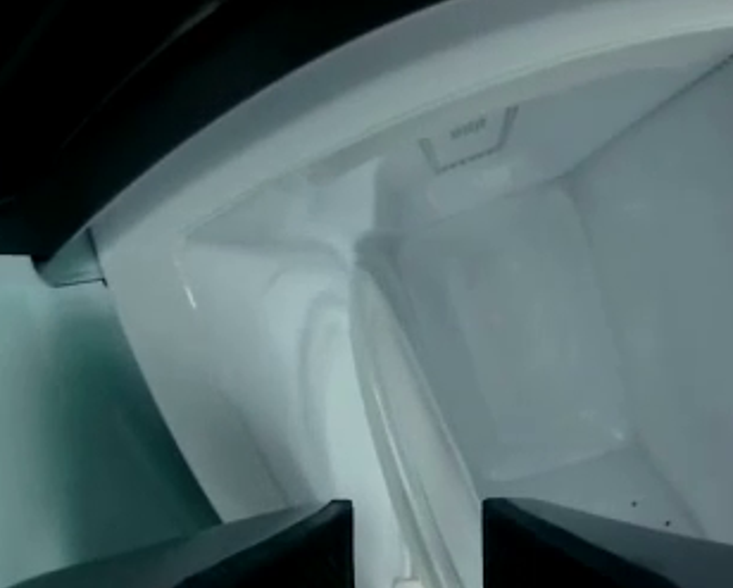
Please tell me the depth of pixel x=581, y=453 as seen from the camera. 30.5 centimeters
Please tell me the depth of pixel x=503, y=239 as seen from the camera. 30.6 centimeters
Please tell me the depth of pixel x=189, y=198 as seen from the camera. 8.6 centimeters
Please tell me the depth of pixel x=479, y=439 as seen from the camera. 33.3 centimeters
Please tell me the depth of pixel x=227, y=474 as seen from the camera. 10.0 centimeters
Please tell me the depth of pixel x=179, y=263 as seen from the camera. 9.3 centimeters
